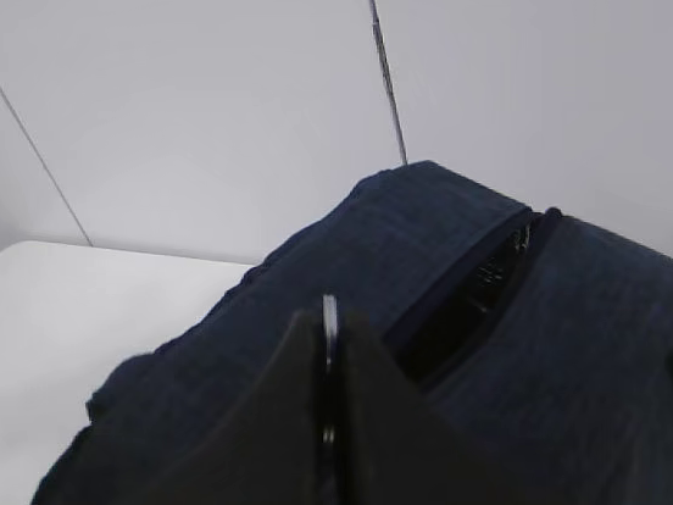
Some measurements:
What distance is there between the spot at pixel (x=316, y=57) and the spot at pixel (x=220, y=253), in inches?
10.3

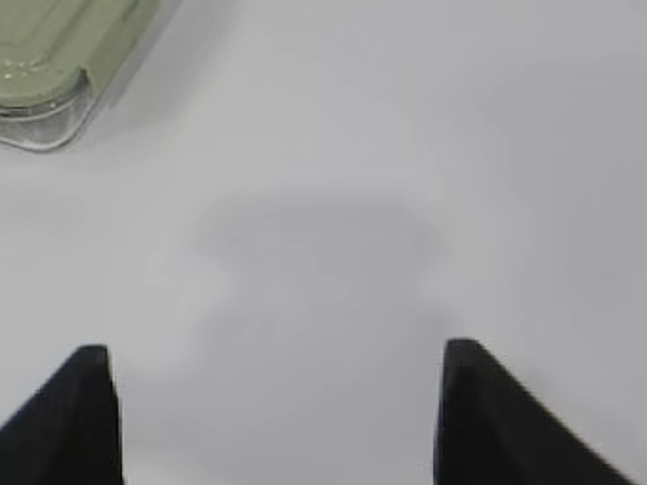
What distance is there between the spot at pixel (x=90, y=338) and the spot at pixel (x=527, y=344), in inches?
6.9

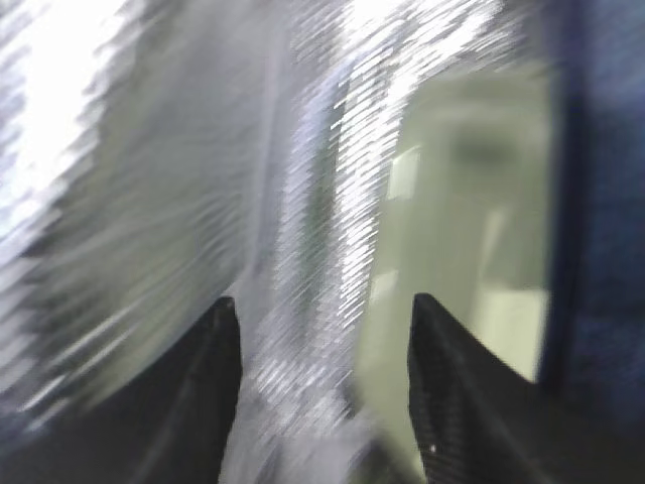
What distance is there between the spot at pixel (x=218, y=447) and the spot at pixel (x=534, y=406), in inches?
2.4

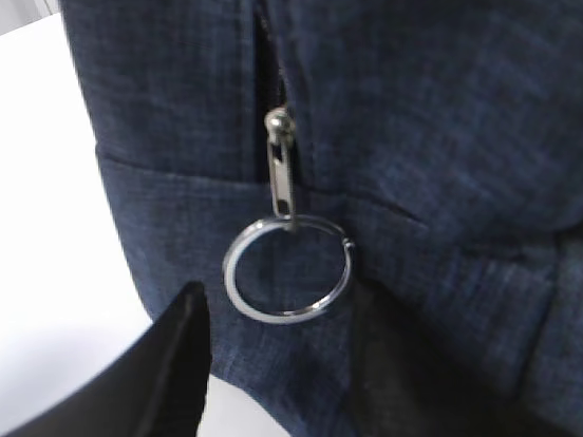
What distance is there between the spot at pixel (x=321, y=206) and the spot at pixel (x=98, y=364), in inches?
5.4

